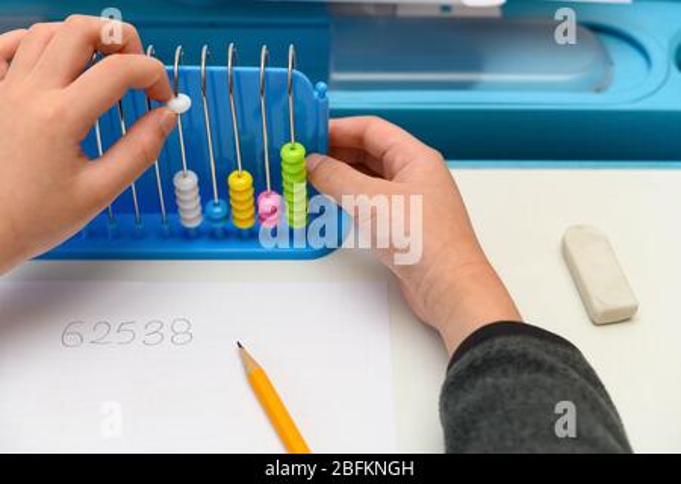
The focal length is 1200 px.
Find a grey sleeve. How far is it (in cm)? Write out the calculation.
Pixel: (525, 397)
Edge pixels: (447, 377), (621, 421)
Size in pixels = √((621 − 447)² + (421 − 377)²) = 179 px
Real size ≈ 8.3 cm
Depth = focal length × real size / size in pixels = 1200 × 8.3 / 179 = 55.6 cm
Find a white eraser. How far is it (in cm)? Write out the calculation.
Pixel: (598, 276)
Edge pixels: (574, 226), (619, 321)
Size in pixels = √((619 − 574)² + (321 − 226)²) = 105 px
Real size ≈ 5.7 cm
Depth = focal length × real size / size in pixels = 1200 × 5.7 / 105 = 65.1 cm
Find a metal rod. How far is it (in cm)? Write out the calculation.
Pixel: (156, 162)
Edge pixels: (149, 46), (164, 223)
Size in pixels = √((164 − 149)² + (223 − 46)²) = 178 px
Real size ≈ 9.6 cm
Depth = focal length × real size / size in pixels = 1200 × 9.6 / 178 = 64.7 cm
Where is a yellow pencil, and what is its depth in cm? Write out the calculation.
Pixel: (273, 406)
Edge pixels: (236, 342), (301, 452)
Size in pixels = √((301 − 236)² + (452 − 342)²) = 128 px
Real size ≈ 6.4 cm
Depth = focal length × real size / size in pixels = 1200 × 6.4 / 128 = 60.0 cm
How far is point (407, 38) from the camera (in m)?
0.840
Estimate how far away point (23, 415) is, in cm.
60.2
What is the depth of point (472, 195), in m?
0.712
